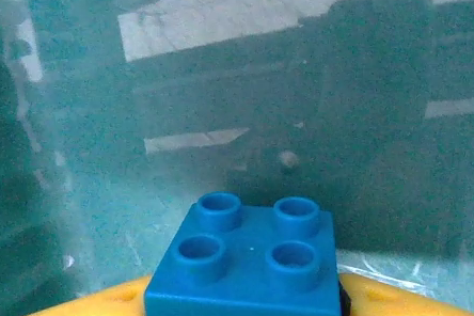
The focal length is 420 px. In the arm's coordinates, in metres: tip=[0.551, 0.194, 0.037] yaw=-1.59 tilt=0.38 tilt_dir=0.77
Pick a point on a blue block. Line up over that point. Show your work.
Blue block: pixel (243, 299)
Spot straight below the gripper: (252, 294)
Error right in the image: about 0.005 m, ignoring height (the point only appears left of the landing spot because of the viewpoint)
Error up in the image: about 0.013 m
Image right, in the arm's axes = (cos(yaw), sin(yaw)) = (cos(-1.59), sin(-1.59)) = (-0.019, -1.000)
Image up, in the arm's axes = (-sin(yaw), cos(yaw)) = (1.000, -0.019)
Move = error right * image right + error up * image up = 0.005 * (-0.019, -1.000) + 0.013 * (1.000, -0.019) = (0.013, -0.005) m
Target = tip + move = (0.551, 0.194) + (0.013, -0.005) = (0.564, 0.189) m
Distance to move = sqrt(0.013^2 + (-0.005)^2) = 0.014 m
Lined up before the move (within 0.02 m)? 0.014 < 0.02, so yes
